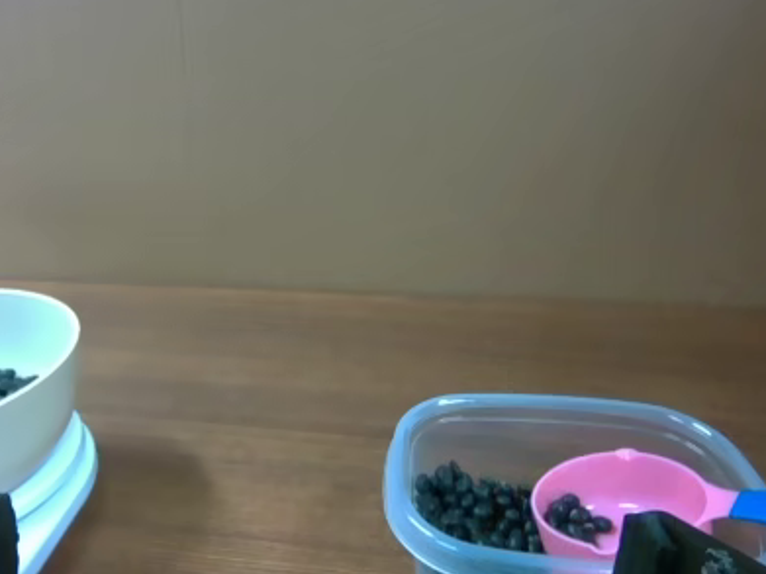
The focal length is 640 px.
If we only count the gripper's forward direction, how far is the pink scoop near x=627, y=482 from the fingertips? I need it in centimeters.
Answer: approx. 17.4 centimeters
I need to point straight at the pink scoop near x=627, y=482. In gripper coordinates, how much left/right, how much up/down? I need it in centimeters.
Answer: right 14.6 centimeters / down 13.5 centimeters
